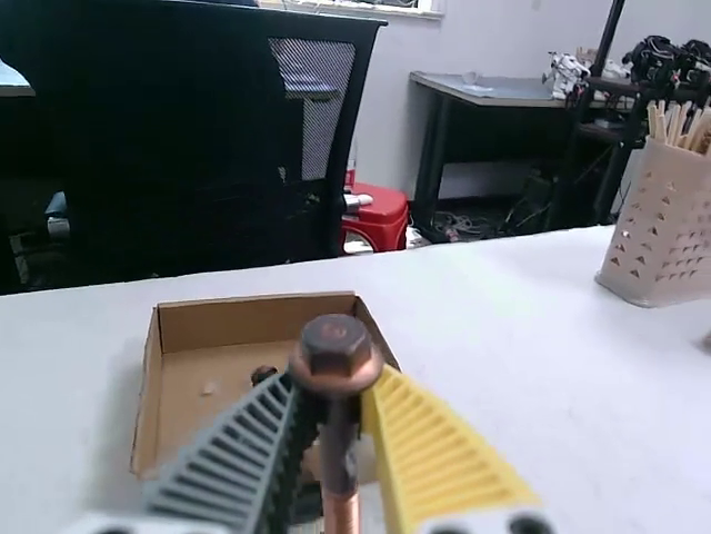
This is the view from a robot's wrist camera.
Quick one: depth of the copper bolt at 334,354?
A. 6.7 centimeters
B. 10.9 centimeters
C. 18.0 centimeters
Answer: B
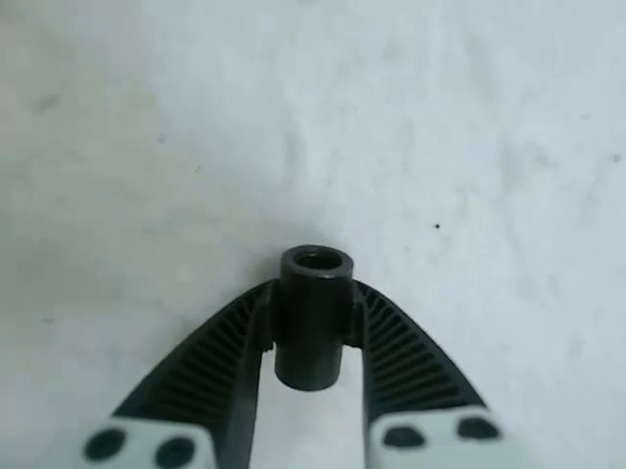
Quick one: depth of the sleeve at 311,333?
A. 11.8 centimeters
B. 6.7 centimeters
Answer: A
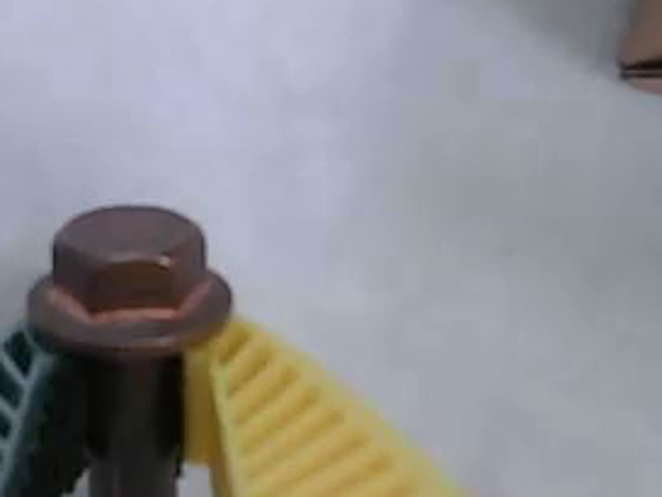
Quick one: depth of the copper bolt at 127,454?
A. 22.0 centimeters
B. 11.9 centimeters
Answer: B
